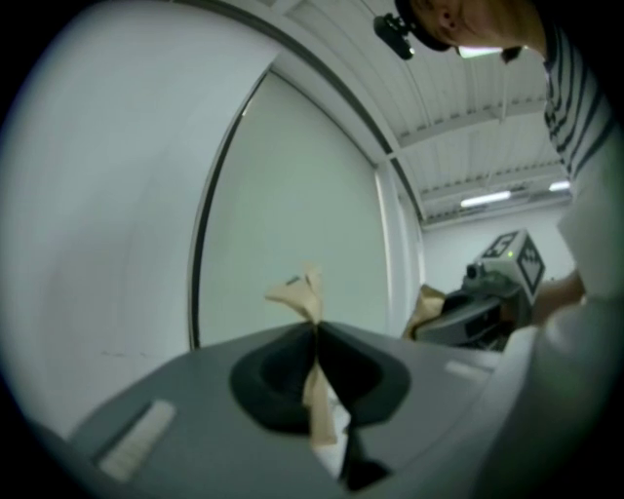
(1) Going by depth from the camera, is point (294, 249) the nearer one relative to point (427, 151)? (Y/N)
Solution: Y
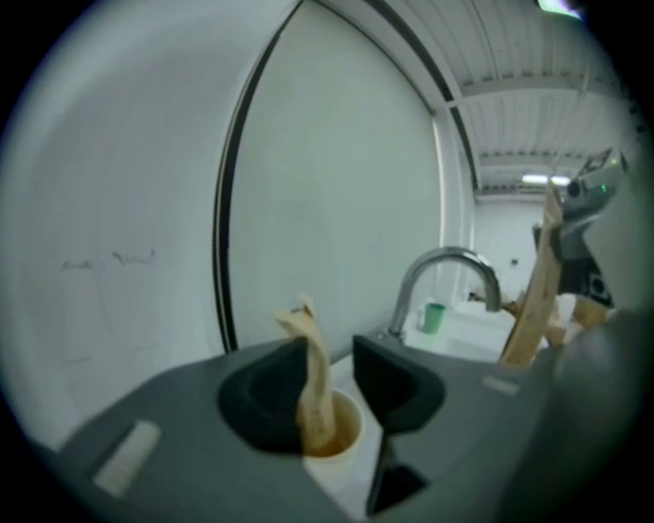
(2) Going by depth from the camera, is point (253, 253) the nearer one relative to the curved metal tap at (448, 253)? (Y/N)
Solution: N
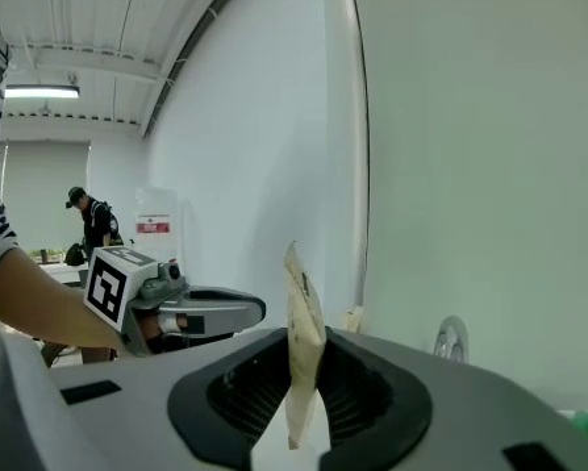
(3) Going by depth from the camera, is point (250, 174) the nearer one relative to the flat tan packet at (304, 301)? (Y/N)
Solution: N
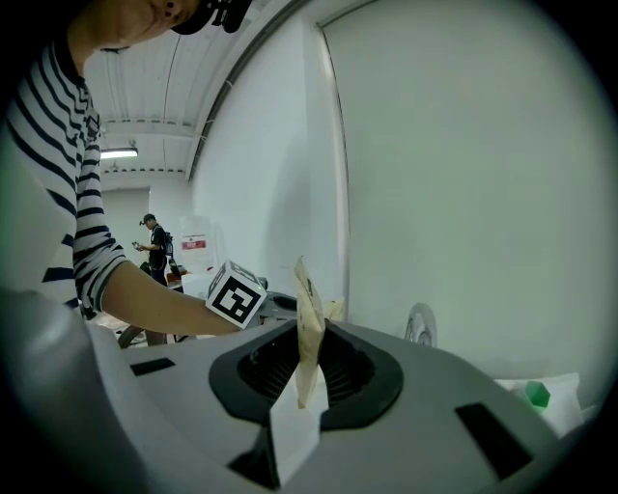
(4) Going by depth from the camera, is point (264, 275) the nearer one relative to point (239, 344)? (Y/N)
Solution: N
